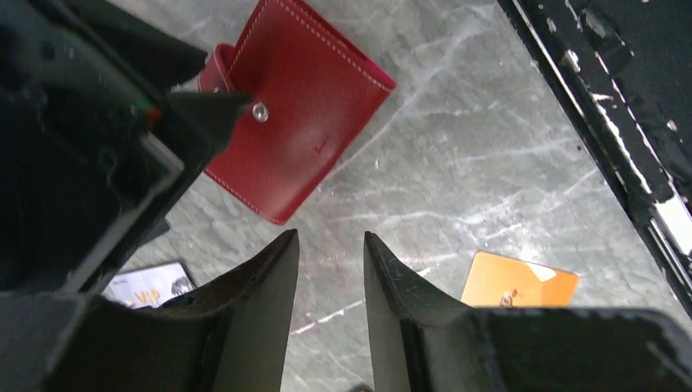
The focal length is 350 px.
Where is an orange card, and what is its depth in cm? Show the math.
Position in the image: (521, 285)
Opposite edges: (468, 276), (569, 301)
Apparent size = √((569 - 468)² + (301 - 276)²) = 104 px
Actual size ≈ 5.5 cm
Depth = focal length × actual size / apparent size = 350 × 5.5 / 104 = 18.5 cm
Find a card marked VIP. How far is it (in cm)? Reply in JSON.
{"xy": [150, 285], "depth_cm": 28.0}
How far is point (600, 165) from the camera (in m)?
0.165
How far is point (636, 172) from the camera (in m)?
0.162
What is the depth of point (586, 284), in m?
0.186
